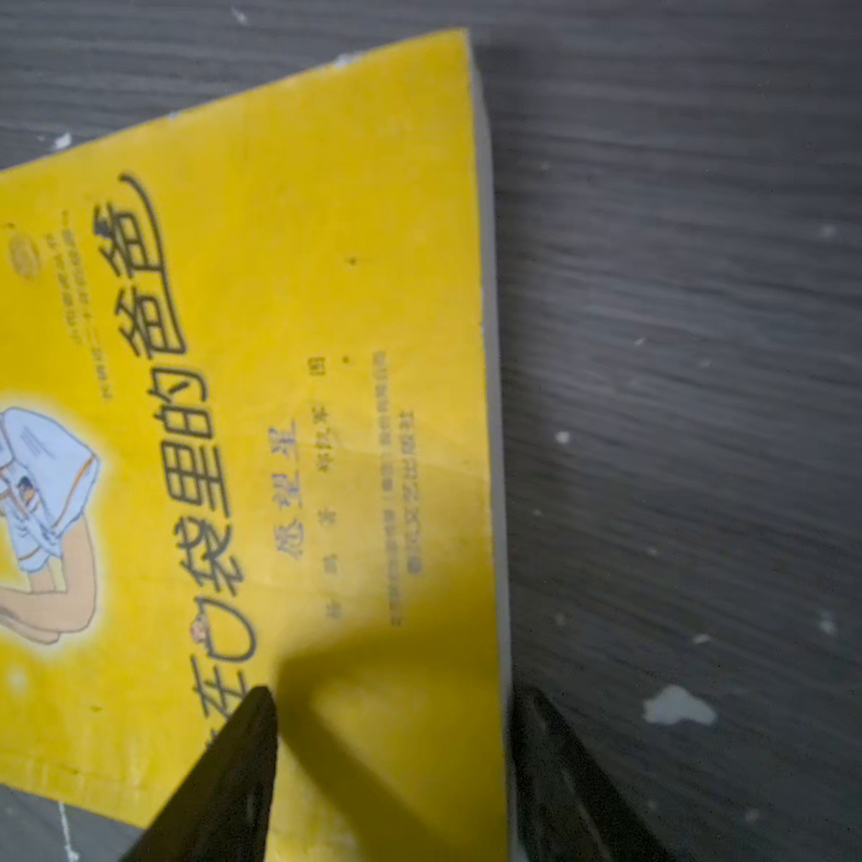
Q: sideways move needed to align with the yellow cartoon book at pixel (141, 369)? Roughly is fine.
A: 0.05 m to the left.
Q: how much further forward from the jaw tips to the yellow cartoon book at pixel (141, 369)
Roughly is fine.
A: 0.04 m.
